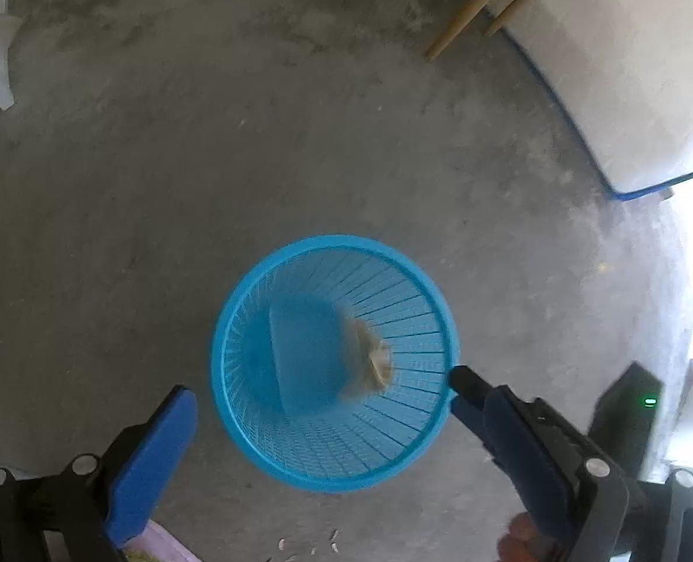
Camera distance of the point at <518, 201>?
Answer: 72.7 cm
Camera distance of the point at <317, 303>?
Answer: 49.1 cm
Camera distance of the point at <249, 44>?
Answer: 58.3 cm
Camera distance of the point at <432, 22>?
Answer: 74.9 cm
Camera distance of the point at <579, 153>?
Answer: 85.3 cm
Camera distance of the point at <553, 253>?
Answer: 74.4 cm
